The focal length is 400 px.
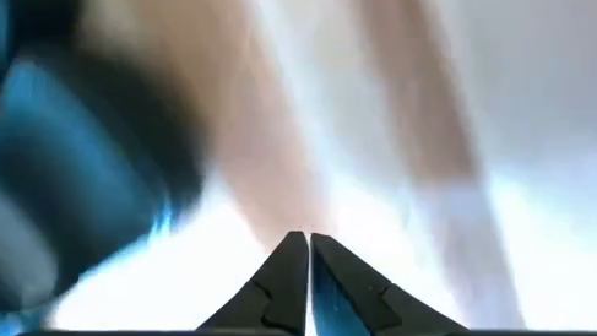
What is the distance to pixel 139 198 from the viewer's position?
0.138 meters

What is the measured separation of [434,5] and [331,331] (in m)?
0.072

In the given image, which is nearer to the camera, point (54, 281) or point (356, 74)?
point (356, 74)

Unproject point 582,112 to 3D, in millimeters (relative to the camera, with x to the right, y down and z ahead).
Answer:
(57, -11, 83)

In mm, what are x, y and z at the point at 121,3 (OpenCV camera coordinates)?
(-57, -53, 126)

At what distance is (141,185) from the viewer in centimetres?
13.7

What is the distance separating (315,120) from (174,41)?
0.052 metres

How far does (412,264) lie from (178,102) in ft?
0.303

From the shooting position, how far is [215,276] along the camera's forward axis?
0.171m

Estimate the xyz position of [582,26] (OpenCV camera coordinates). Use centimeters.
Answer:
(5.3, -2.6, 7.7)

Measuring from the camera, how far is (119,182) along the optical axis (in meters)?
0.134

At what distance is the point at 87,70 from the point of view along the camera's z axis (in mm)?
130

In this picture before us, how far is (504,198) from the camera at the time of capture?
98 mm

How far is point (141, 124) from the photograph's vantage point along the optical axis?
0.444 ft

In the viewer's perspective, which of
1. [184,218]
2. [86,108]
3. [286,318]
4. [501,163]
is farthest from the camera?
[184,218]

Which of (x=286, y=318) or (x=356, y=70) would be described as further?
(x=356, y=70)

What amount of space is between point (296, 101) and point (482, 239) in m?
0.063

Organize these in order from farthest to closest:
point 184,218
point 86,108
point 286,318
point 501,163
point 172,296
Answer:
point 172,296
point 184,218
point 86,108
point 501,163
point 286,318

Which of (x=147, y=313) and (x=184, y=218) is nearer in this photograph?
(x=184, y=218)

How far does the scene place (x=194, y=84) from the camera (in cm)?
12.8

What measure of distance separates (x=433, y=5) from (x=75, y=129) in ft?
0.363

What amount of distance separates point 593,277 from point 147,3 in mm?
143

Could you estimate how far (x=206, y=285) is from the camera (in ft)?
0.582
